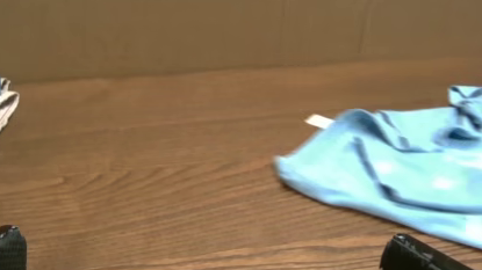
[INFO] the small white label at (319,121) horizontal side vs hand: right
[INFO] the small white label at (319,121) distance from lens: 48 cm
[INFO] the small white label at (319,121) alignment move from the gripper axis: right 14 cm, then down 15 cm
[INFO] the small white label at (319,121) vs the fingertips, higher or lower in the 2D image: higher
